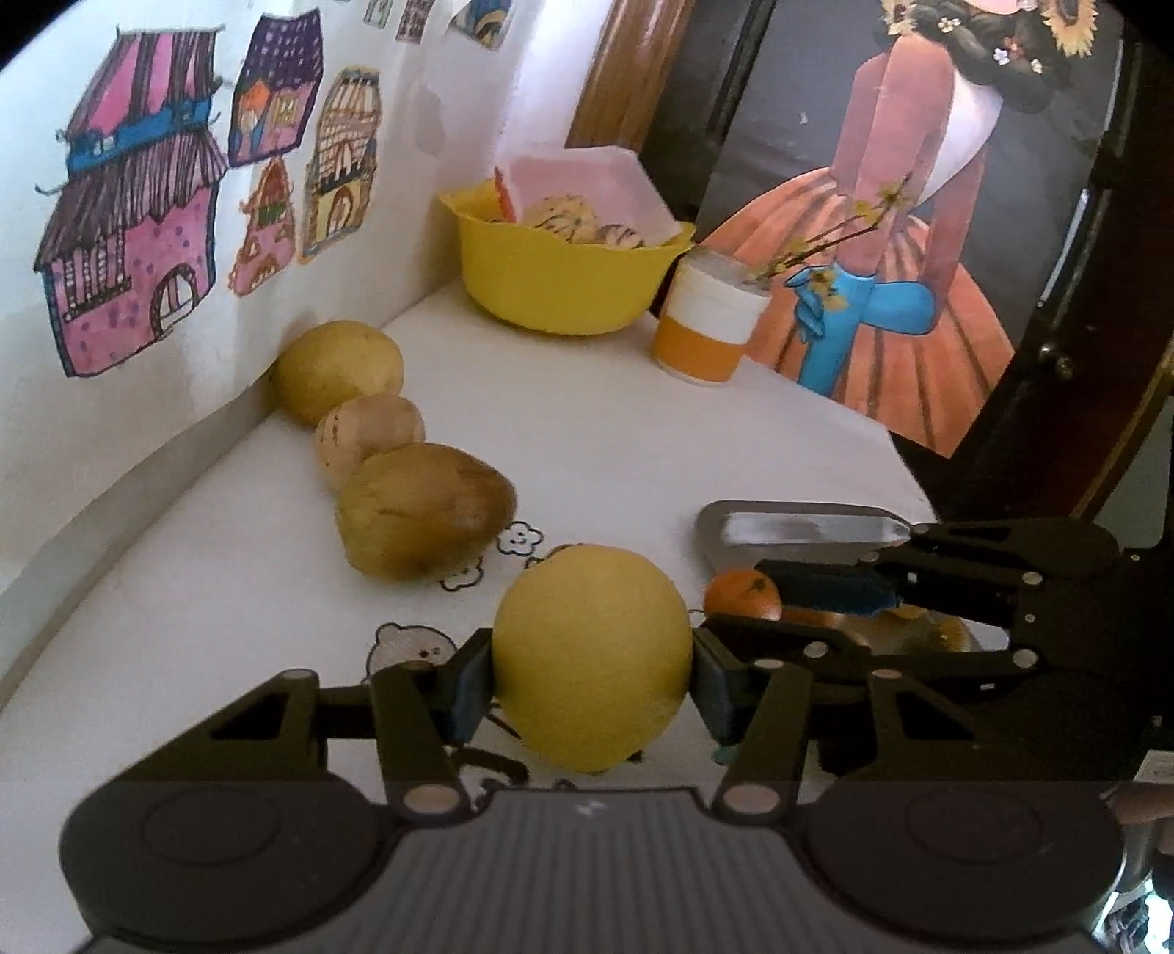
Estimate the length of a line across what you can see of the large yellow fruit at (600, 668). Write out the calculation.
Physical size ≈ 5.4 cm
Opposite edges: (538, 563), (645, 744)
Apparent size = sqrt((645 - 538)^2 + (744 - 563)^2) = 210 px
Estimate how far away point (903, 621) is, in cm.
26.7
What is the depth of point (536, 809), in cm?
5.6
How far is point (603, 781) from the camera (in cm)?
16.1
